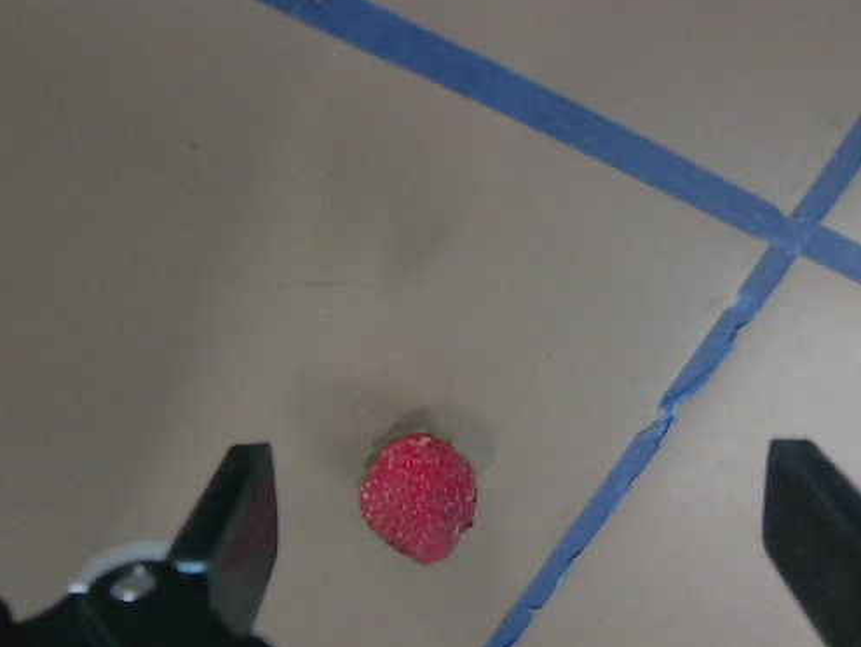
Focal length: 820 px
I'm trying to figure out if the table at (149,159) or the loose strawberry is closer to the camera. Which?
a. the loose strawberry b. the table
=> b
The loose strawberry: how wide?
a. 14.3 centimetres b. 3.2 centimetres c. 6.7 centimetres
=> b
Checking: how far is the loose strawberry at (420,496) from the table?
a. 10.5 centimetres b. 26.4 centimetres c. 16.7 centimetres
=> a
